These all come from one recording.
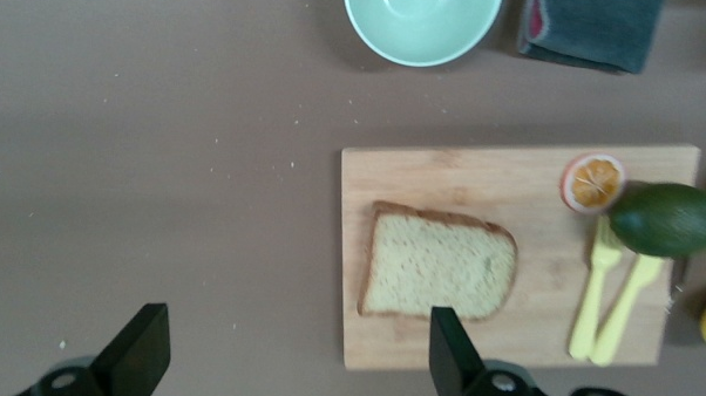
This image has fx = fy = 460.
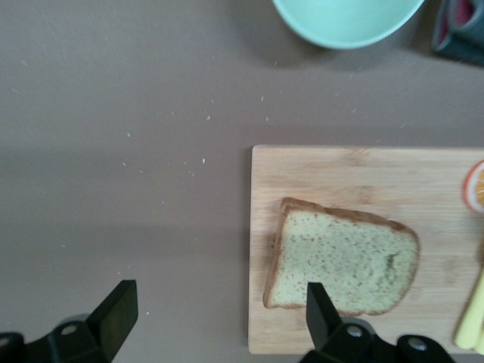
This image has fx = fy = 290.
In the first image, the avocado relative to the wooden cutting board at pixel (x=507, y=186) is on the right.
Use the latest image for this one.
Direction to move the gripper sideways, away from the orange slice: left.
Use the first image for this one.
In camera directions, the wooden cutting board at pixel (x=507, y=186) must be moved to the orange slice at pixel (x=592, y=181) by 0.077 m right, 0.006 m up and 0.007 m back.
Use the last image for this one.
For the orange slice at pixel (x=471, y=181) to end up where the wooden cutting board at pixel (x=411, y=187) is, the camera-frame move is 0.055 m left, 0.005 m down and 0.005 m forward.
